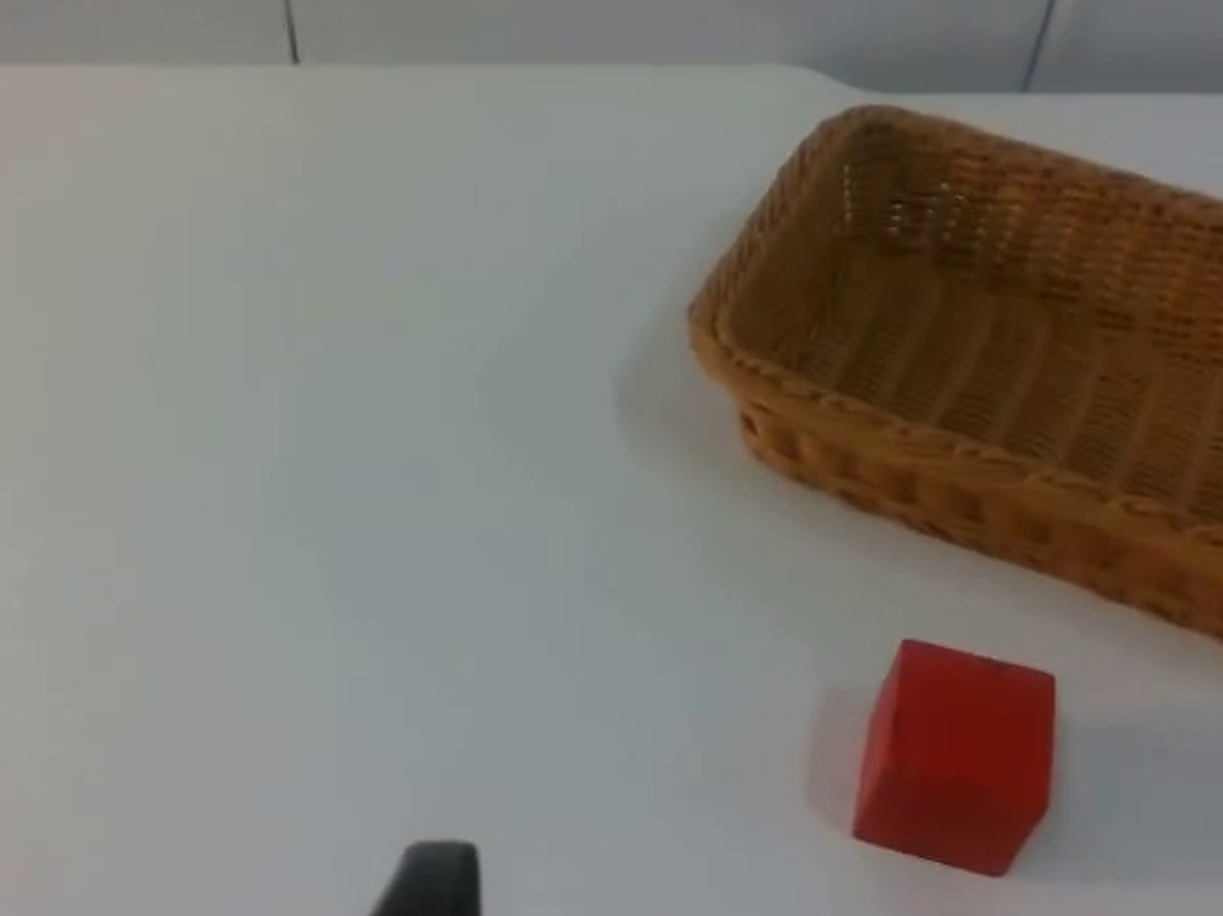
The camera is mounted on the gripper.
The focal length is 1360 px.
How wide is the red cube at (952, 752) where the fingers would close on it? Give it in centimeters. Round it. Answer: approx. 6 cm
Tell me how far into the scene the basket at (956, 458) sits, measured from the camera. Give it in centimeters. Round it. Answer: approx. 47 cm
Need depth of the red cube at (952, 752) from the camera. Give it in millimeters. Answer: approx. 411 mm
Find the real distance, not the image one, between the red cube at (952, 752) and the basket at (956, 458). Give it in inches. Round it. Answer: approx. 4 in
